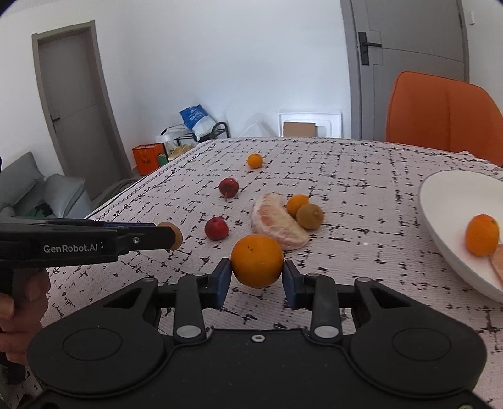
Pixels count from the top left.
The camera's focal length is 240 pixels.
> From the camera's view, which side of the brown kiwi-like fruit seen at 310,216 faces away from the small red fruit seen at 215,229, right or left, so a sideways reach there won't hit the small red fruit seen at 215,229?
right
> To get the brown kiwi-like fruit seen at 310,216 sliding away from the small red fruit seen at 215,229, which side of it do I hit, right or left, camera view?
left
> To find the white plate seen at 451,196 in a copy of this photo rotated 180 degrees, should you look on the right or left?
left
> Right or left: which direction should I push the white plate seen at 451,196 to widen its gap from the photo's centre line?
right
